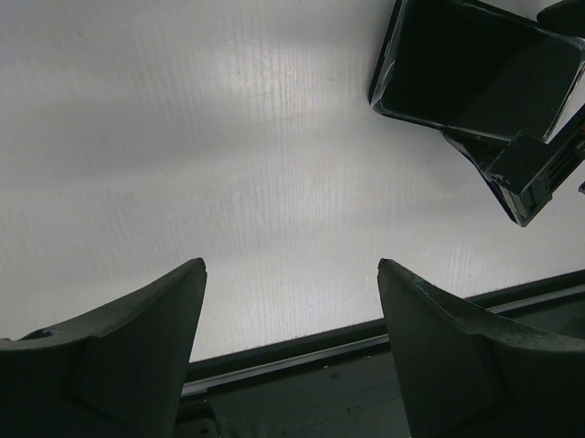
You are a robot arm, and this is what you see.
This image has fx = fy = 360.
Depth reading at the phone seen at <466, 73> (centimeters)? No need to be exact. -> 23 centimetres
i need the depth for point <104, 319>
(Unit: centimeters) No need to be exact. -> 8 centimetres
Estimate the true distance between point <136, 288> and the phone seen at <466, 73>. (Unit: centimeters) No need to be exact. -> 26 centimetres
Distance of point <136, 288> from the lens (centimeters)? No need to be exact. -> 24 centimetres
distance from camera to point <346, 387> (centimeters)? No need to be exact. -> 33 centimetres
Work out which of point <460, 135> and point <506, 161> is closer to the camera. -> point <506, 161>
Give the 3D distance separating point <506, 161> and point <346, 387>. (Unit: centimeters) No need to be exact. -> 26 centimetres
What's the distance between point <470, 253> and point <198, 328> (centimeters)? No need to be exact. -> 23 centimetres
